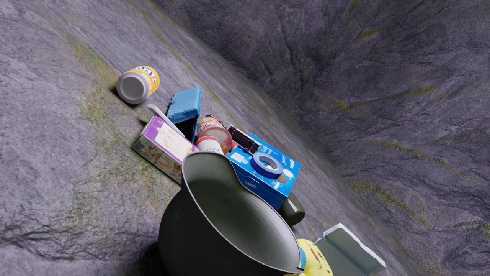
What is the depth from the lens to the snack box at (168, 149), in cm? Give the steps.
Edges: (131, 145), (181, 182)
True size across the line of sight ≈ 13.9 cm
Apparent size = √((181 − 131)² + (182 − 145)²) = 62 px
Focal length ≈ 350 px
Depth = focal length × true size ÷ apparent size = 350 × 13.9 ÷ 62 = 78.5 cm
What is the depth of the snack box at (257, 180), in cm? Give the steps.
Edges: (229, 152), (289, 195)
True size across the line of sight ≈ 21.6 cm
Apparent size = √((289 − 229)² + (195 − 152)²) = 74 px
Depth = focal length × true size ÷ apparent size = 350 × 21.6 ÷ 74 = 102.2 cm
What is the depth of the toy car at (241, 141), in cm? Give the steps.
Edges: (226, 129), (257, 150)
True size across the line of sight ≈ 10.9 cm
Apparent size = √((257 − 226)² + (150 − 129)²) = 37 px
Depth = focal length × true size ÷ apparent size = 350 × 10.9 ÷ 37 = 103.1 cm
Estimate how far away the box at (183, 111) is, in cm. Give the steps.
Edges: (197, 87), (189, 141)
True size across the line of sight ≈ 16.1 cm
Apparent size = √((197 − 189)² + (141 − 87)²) = 55 px
Depth = focal length × true size ÷ apparent size = 350 × 16.1 ÷ 55 = 102.5 cm
